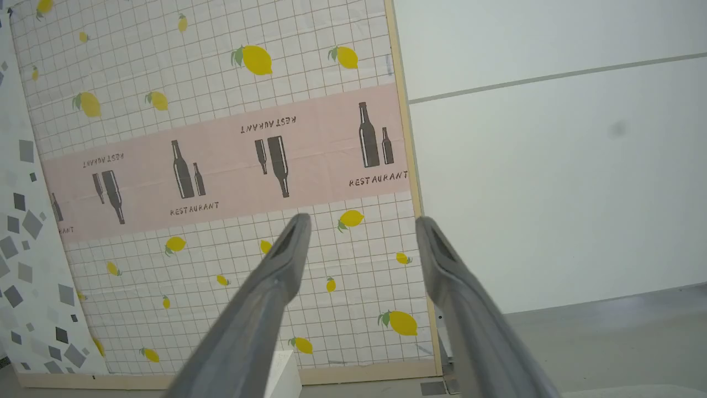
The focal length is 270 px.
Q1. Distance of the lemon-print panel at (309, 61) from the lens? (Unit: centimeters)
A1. Its depth is about 77.1 cm.

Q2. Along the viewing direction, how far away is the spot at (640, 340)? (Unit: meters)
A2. It's about 0.801 m away.

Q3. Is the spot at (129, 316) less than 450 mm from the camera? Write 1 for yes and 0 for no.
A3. 0

